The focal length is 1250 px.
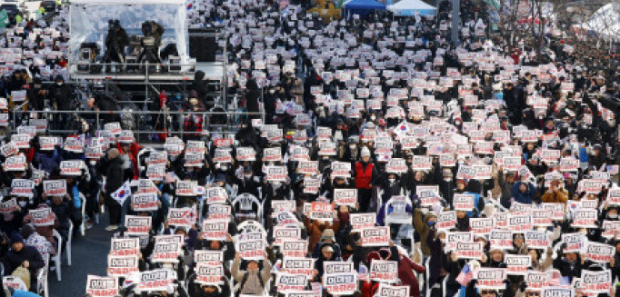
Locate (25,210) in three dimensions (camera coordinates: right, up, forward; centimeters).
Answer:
(-406, -88, 1768)

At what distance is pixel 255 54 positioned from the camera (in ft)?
131

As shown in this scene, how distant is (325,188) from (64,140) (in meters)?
7.88

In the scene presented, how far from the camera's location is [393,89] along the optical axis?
29.9 metres

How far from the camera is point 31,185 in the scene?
1858 cm

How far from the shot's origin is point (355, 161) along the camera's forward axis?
21275mm

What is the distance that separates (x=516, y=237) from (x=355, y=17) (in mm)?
45759

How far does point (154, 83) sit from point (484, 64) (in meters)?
10.3

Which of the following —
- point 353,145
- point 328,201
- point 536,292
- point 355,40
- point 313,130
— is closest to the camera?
point 536,292

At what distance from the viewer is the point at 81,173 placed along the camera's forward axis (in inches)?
797

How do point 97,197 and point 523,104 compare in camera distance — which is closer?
point 97,197

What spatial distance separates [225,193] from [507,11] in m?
39.1

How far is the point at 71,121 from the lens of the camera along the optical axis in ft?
88.8

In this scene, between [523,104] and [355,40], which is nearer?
[523,104]

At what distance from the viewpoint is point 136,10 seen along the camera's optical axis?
31.6 meters

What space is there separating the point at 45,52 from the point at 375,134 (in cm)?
1722

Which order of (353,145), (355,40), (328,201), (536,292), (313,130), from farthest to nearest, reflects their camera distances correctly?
(355,40), (313,130), (353,145), (328,201), (536,292)

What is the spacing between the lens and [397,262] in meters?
15.0

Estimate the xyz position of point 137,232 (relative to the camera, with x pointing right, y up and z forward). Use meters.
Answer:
(-2.23, -1.09, 16.04)

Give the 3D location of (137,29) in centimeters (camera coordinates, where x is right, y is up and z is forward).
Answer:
(-440, 304, 3178)

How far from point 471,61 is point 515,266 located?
953 inches

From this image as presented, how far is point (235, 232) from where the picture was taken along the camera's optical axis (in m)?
16.5

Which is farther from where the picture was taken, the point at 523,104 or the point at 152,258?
the point at 523,104
